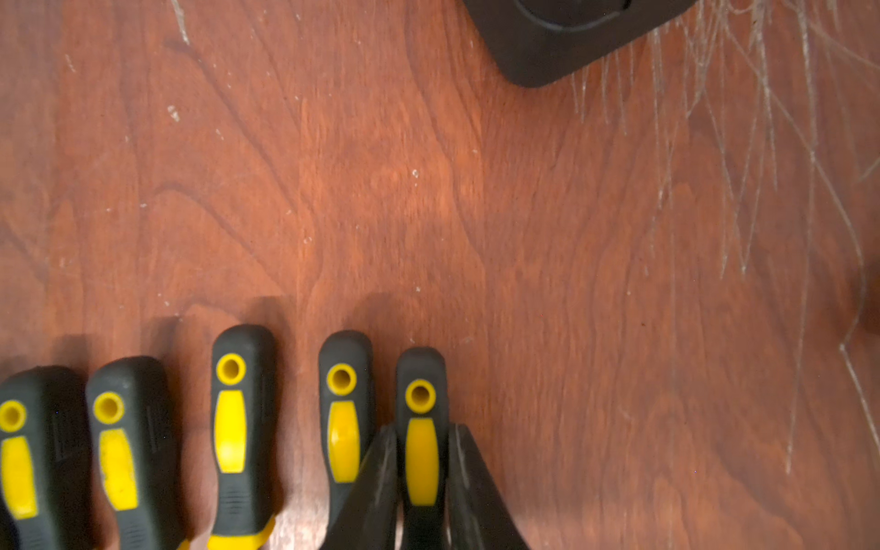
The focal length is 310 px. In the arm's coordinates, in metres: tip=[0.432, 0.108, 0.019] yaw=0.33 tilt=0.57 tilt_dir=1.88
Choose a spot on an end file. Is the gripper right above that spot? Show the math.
End file: at (421, 456)
Where the gripper would land: (432, 448)
Offset right in the picture ≈ -0.003 m
Offset up in the picture ≈ 0.002 m
Picture right, in the arm's axes = (cos(yaw), sin(yaw)) = (cos(0.33), sin(0.33)) = (0.946, 0.324)
Picture up, in the arm's axes = (-sin(yaw), cos(yaw)) = (-0.324, 0.946)
Move = offset right × picture right + offset up × picture up = -0.003 × (0.946, 0.324) + 0.002 × (-0.324, 0.946) = (-0.003, 0.001) m
Target = tip + move = (0.432, 0.108) + (-0.003, 0.001) = (0.429, 0.109) m
Distance to move = √((-0.003)² + 0.001²) = 0.003 m
Lined up (within 0.02 m)? 0.003 < 0.02, so yes
